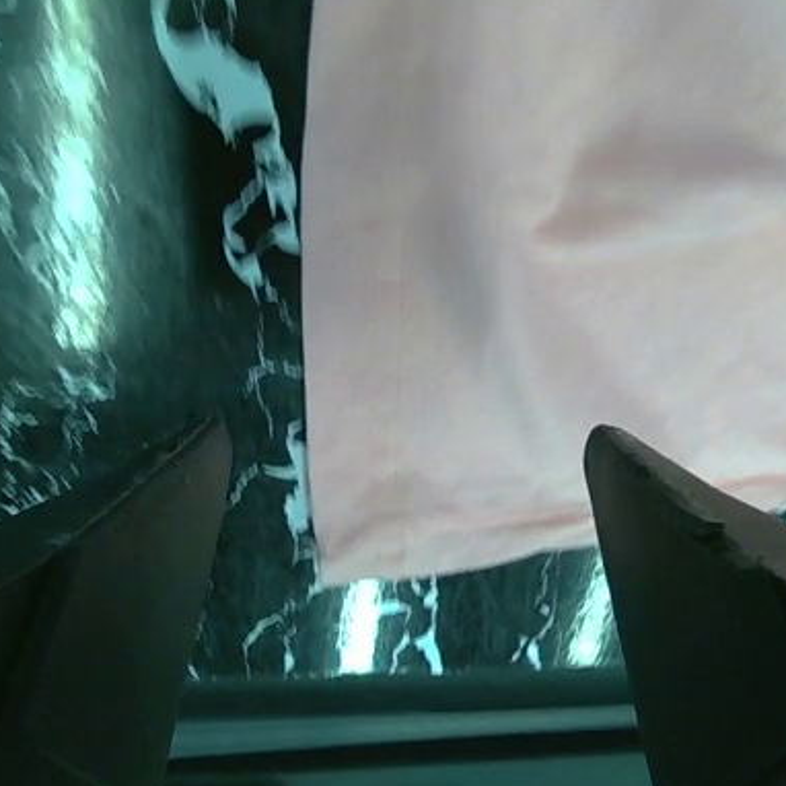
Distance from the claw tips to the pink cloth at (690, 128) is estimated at 0.11 m.
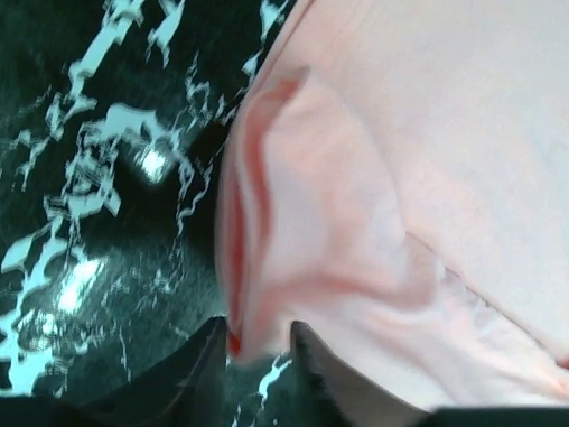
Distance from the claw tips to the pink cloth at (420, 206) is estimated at 0.14 m.
